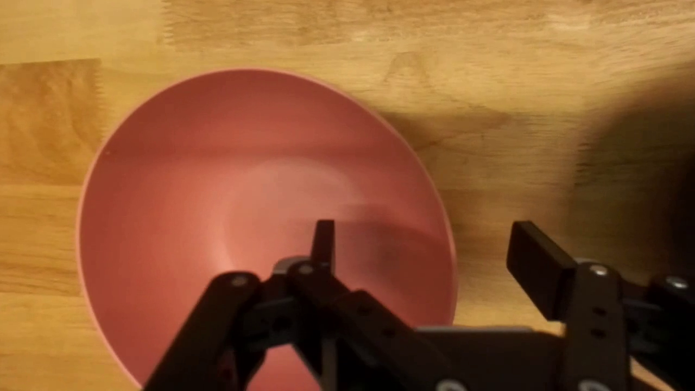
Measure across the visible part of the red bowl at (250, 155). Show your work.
Real size: about 16.9 cm
Edges: (78, 248), (429, 178)
Size in the image = sqrt((429 - 78)^2 + (248 - 178)^2) = 358 px
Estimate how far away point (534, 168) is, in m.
0.214
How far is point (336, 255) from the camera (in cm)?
23.7
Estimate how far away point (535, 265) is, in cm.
14.0
